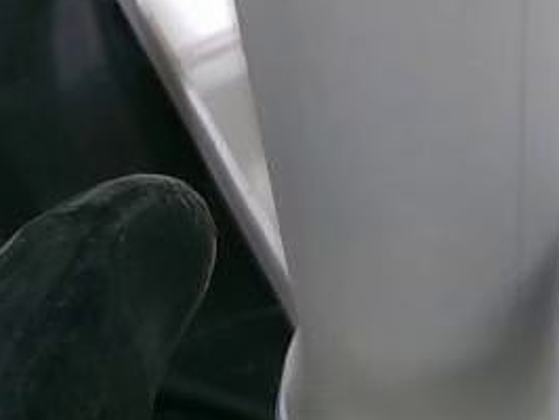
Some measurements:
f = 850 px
- how about pixel (110, 57), is it farther than 0.2 m from the camera
- Yes
- Please determine how far apart pixel (406, 118) and pixel (110, 57) are. Answer in m.
- 0.270 m
- how far away is pixel (339, 116) from the camera in this shot
Answer in m.
- Roughly 0.079 m from the viewpoint.
- distance from camera to pixel (373, 322)? Answer in m.
- It's roughly 0.092 m from the lens.
- Tell me the distance from the camera to pixel (291, 169). Answer in m.
- Pixel (291, 169) sits about 0.088 m away.
- In the actual world, pixel (291, 169) is how far from pixel (339, 116)? Answer in m.
- The distance is about 0.011 m.
- Depth reading at pixel (335, 15)? Answer in m.
- Roughly 0.072 m.
